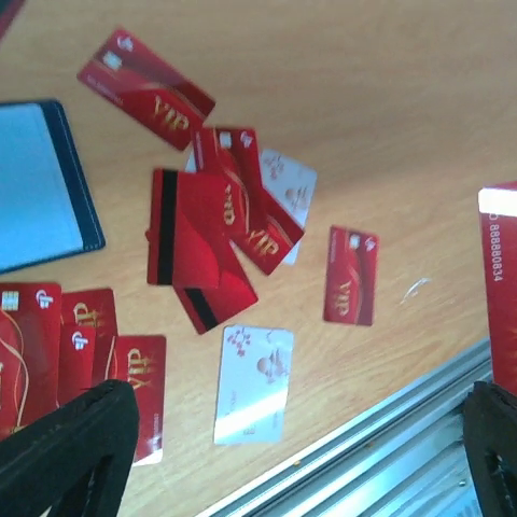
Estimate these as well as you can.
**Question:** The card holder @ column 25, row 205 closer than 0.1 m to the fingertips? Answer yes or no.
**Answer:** No.

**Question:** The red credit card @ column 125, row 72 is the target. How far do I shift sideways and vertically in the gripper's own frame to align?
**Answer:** 0.130 m to the left, 0.059 m up.

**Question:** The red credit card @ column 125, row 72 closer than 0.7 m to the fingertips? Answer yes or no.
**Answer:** Yes.

